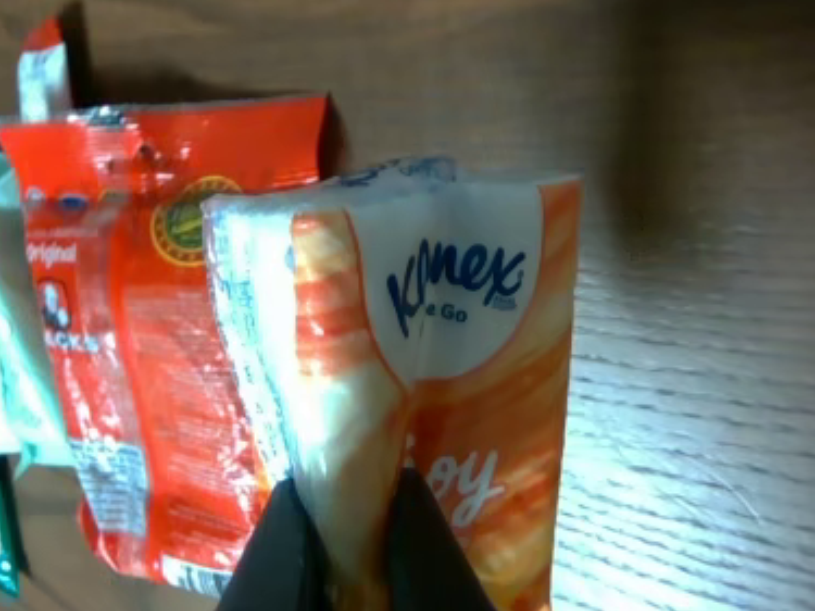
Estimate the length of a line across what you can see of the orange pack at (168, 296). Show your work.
True size ≈ 14.7 cm
Endpoints: (158, 108), (185, 585)
Apparent size = √((185 - 158)² + (585 - 108)²) = 478 px
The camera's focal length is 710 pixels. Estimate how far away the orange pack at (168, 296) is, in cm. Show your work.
Distance from the camera = focal length · true size / apparent size = 710 · 14.7 / 478 = 21.8 cm
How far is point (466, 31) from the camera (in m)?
0.170
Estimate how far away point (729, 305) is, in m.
0.153
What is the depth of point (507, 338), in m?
0.099
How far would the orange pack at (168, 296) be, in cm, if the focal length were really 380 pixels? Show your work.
Distance from the camera = focal length · true size / apparent size = 380 · 14.7 / 478 = 11.7 cm
